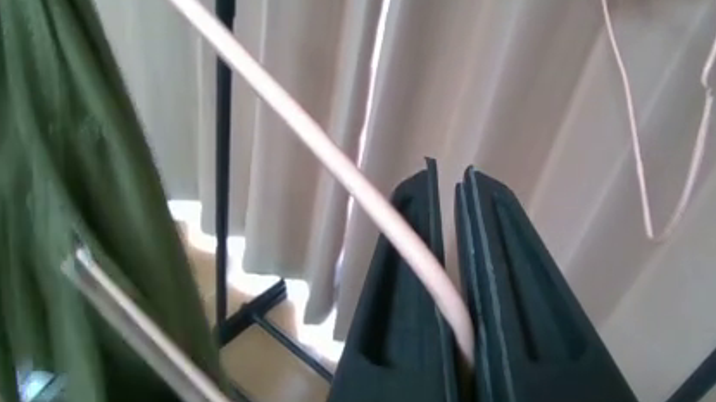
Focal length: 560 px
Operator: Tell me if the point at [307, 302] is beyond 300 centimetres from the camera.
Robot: Nope.
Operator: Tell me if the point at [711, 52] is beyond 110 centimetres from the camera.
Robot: Nope.
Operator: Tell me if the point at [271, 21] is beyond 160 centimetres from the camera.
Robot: Nope.
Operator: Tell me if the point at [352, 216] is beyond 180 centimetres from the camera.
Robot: Nope.
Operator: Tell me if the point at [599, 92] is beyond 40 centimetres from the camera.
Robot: Yep.
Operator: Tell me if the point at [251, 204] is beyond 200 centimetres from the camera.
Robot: Nope.
